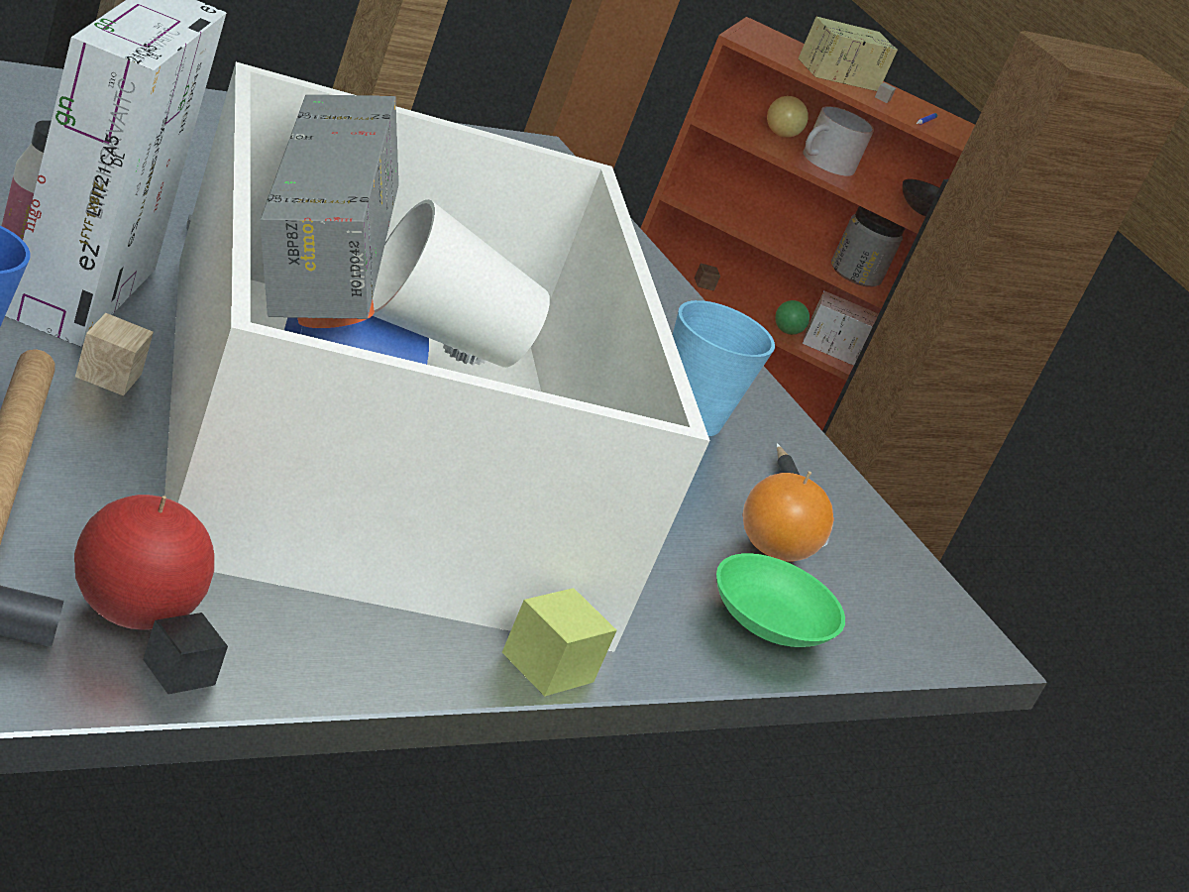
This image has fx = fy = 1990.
Query: Between the surface at (x=99, y=233) and the cup at (x=717, y=365), what's the distance? No need to be exact.
Result: 0.5 metres.
Query: In terms of distance to the camera, which is greater: the box at (x=331, y=208) or the surface at (x=1021, y=823)?
Result: The surface at (x=1021, y=823).
Query: For this image, determine the depth of the block at (x=114, y=354). No need to be exact.
Result: 1.3 metres.
Query: Check: the surface at (x=184, y=606) nearer than 0.7 metres to camera?
Result: No.
Query: Say how much deeper the surface at (x=675, y=532) sits than the surface at (x=363, y=434). No need to be exact.
Result: 0.3 metres.
Query: How far is the cup at (x=717, y=365) from where the picture was taken? No need to be exact.
Result: 1.6 metres.
Query: From where the camera stands, is the surface at (x=1077, y=732) or the surface at (x=665, y=545) closer?
Result: The surface at (x=665, y=545).
